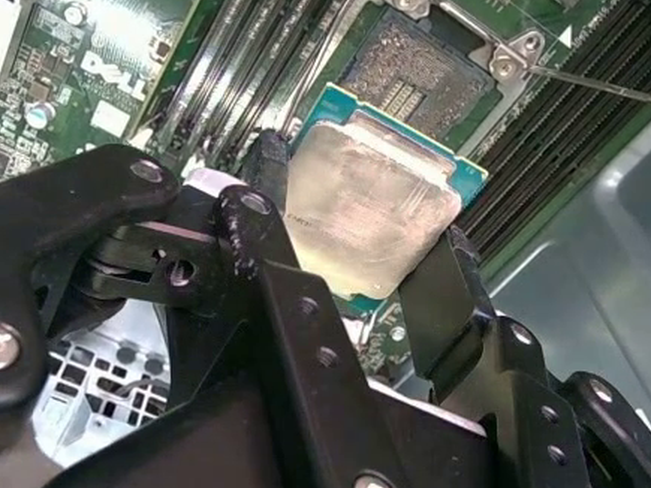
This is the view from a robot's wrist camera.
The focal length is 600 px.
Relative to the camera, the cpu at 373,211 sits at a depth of 144 millimeters.
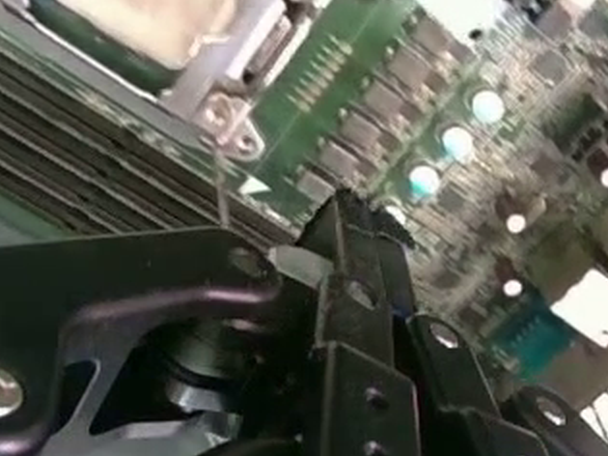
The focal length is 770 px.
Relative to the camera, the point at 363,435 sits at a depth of 82 millimeters.
